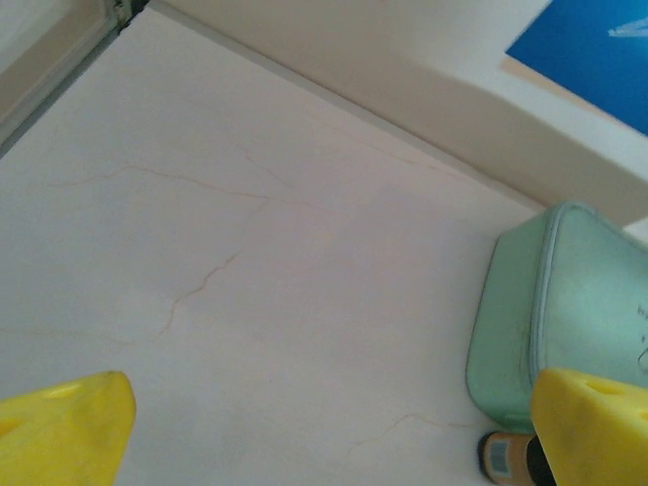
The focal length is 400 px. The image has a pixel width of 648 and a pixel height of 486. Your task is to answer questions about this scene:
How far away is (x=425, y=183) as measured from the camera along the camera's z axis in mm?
462

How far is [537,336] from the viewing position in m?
0.326

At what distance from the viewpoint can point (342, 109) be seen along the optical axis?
0.462 m

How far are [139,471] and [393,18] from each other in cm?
44.8

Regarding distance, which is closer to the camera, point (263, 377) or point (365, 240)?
point (263, 377)

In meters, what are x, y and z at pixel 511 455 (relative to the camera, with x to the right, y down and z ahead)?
(0.152, 0.173, 0.321)

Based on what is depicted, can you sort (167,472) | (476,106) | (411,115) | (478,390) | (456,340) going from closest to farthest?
1. (167,472)
2. (478,390)
3. (456,340)
4. (476,106)
5. (411,115)

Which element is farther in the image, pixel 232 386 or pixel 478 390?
pixel 478 390

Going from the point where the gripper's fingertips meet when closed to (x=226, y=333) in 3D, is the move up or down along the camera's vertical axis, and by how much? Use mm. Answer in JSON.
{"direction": "down", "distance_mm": 41}

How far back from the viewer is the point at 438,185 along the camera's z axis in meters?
0.467

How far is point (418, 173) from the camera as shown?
0.463 m

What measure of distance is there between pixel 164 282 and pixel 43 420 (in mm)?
273

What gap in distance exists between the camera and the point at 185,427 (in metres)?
0.295

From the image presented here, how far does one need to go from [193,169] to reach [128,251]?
9.7cm

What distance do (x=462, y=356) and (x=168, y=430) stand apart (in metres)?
0.271

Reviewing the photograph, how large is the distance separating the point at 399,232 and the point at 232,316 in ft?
0.636

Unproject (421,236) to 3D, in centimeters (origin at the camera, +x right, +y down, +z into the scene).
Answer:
(10.5, -0.6, 43.1)

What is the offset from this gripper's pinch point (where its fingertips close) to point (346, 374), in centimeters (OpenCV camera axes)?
(1.8, 8.1, 25.5)

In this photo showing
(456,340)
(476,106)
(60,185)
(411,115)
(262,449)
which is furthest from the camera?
(411,115)

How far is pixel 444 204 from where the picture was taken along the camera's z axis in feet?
1.507

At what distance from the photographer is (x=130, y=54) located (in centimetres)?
39.9

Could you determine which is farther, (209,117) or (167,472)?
(209,117)

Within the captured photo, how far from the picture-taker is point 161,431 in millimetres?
289

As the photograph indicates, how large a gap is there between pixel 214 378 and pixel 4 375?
140 mm

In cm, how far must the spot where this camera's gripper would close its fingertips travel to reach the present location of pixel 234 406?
24.7

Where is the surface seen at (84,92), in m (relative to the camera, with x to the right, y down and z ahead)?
(-0.224, -0.140, 0.368)

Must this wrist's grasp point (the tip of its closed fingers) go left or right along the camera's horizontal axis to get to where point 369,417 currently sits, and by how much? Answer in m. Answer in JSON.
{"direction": "right", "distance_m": 0.037}
